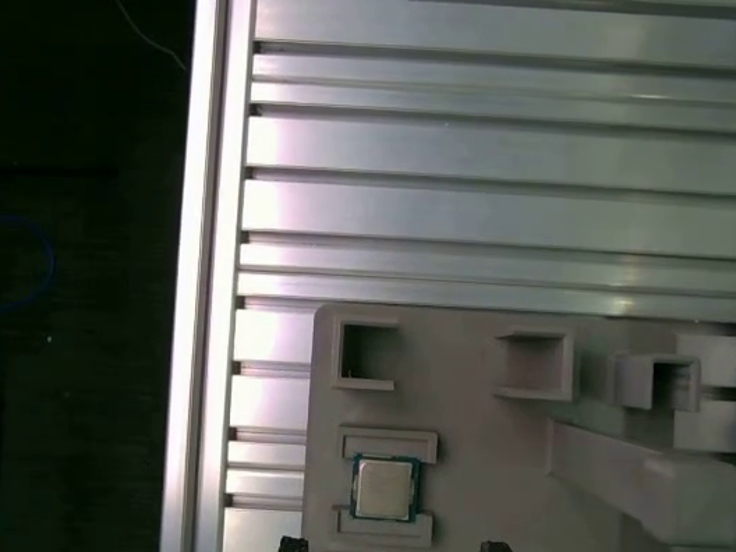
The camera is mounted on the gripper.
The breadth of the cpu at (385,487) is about 3.7 cm.
